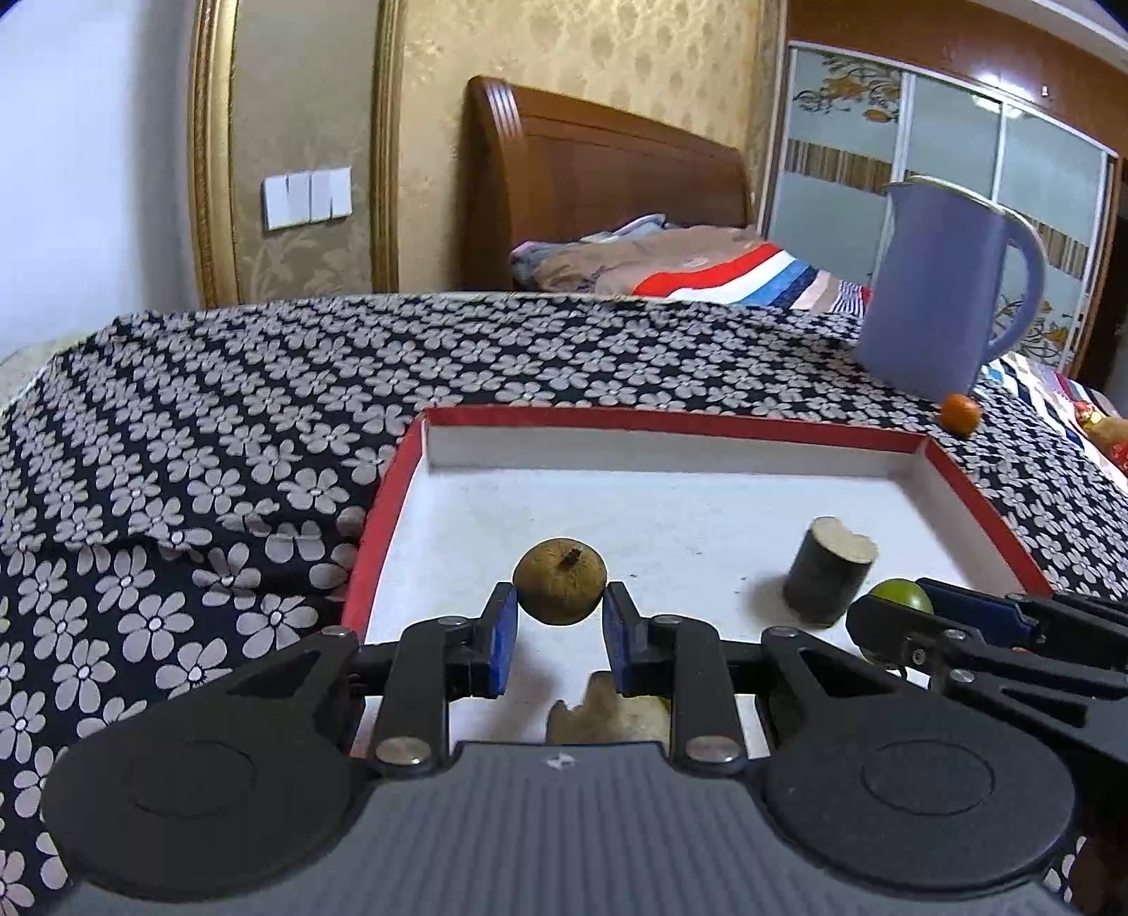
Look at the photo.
Would the brown fruit near (562, 577) have to move rightward in the image to sit directly above or below the blue jug near (926, 342)? Answer: yes
A gripper sweeps horizontally across the image from the right edge to the left edge. Which does it pass first, the brown fruit near (562, 577) or the blue jug near (926, 342)? Answer: the blue jug
